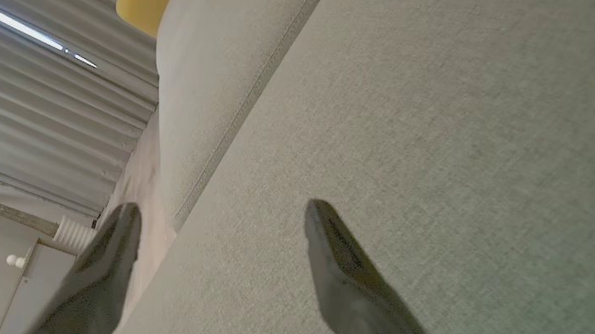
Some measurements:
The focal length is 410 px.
Point <113, 51> is at a depth of 338.9 cm.
The picture puts point <447, 270> at a depth of 16.8 cm.
As for point <69, 115> and point <106, 318>, the farther away is point <69, 115>.
The camera depth at point <458, 282> is 16.3 cm.
Point <167, 311> is at a depth of 35.7 cm.
